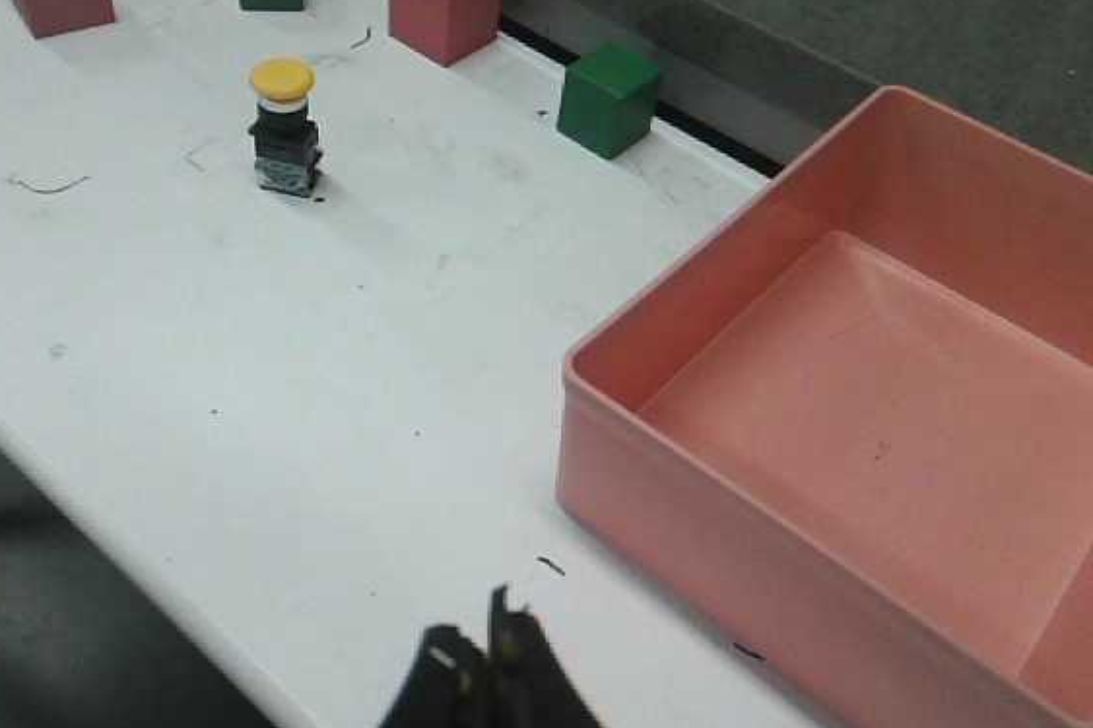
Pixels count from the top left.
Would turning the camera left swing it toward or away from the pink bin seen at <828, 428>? away from
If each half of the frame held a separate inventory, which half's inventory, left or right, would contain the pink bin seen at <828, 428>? right
